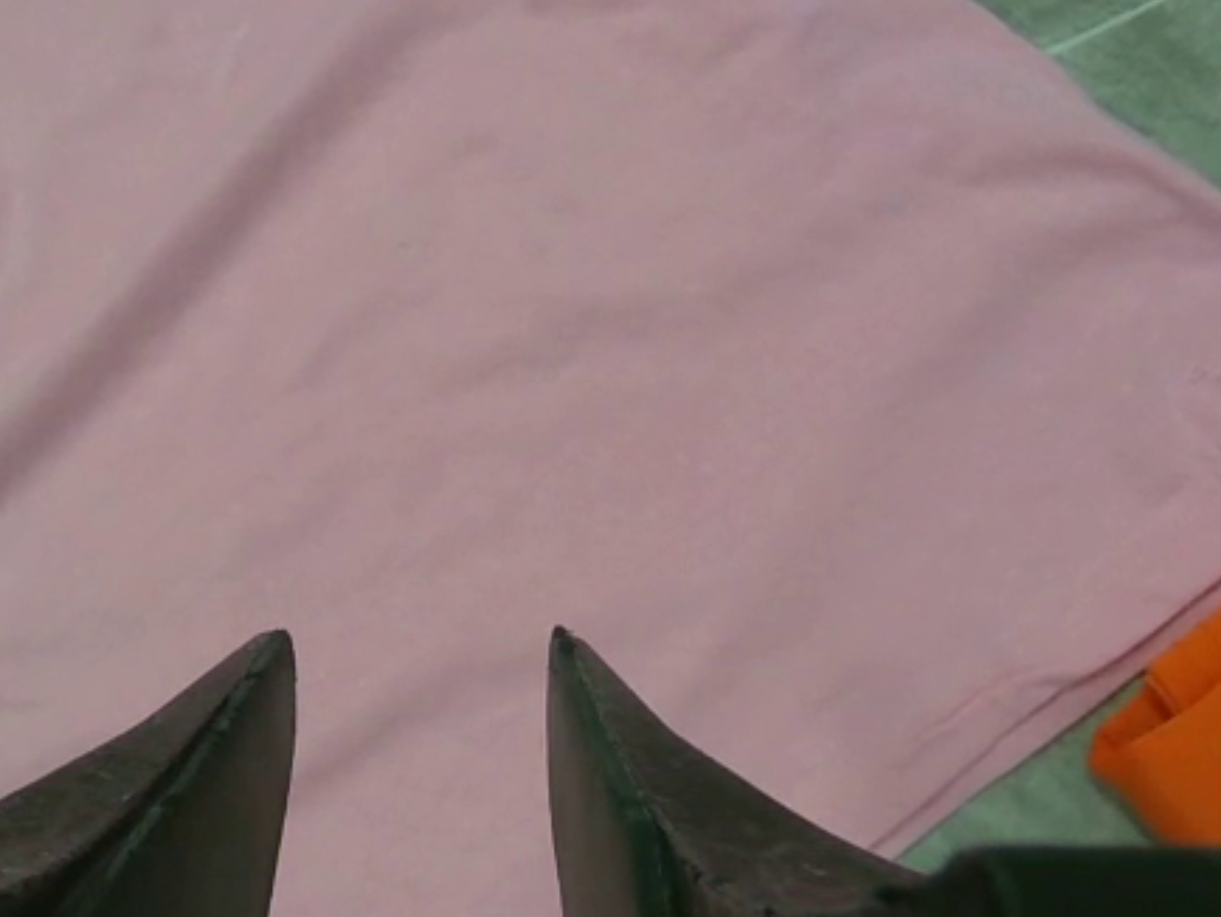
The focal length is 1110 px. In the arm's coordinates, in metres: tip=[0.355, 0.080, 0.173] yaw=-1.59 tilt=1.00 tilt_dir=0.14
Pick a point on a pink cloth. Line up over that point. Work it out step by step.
Pink cloth: at (85, 271)
Spot straight below the gripper: (582, 650)
Gap right in the image ~ -0.158 m
Gap up in the image ~ 0.120 m
Image right, in the arm's axes = (cos(yaw), sin(yaw)) = (cos(-1.59), sin(-1.59)) = (-0.019, -1.000)
Image up, in the arm's axes = (-sin(yaw), cos(yaw)) = (1.000, -0.019)
Move = gap right * image right + gap up * image up = -0.158 * (-0.019, -1.000) + 0.120 * (1.000, -0.019) = (0.123, 0.156) m
Goal = tip + move = (0.355, 0.080) + (0.123, 0.156) = (0.478, 0.236) m
Distance to move = sqrt(0.123**2 + 0.156**2) = 0.199 m
Already lined up (within 0.02 m)? 0.199 >= 0.02, so no
